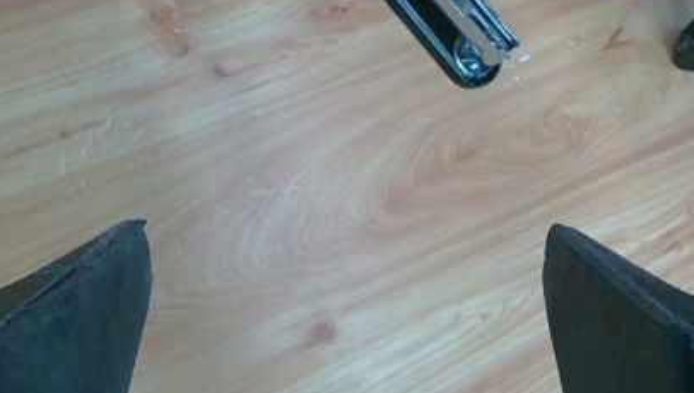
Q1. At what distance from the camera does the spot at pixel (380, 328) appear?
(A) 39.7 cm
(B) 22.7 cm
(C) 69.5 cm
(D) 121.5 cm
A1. A

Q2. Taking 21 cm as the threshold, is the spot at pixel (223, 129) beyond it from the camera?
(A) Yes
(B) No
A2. A

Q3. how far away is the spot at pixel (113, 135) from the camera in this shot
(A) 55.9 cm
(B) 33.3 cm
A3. B

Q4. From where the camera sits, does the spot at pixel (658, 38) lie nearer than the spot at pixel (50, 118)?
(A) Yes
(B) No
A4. B

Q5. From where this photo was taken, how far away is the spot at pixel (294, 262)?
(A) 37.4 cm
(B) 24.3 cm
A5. A

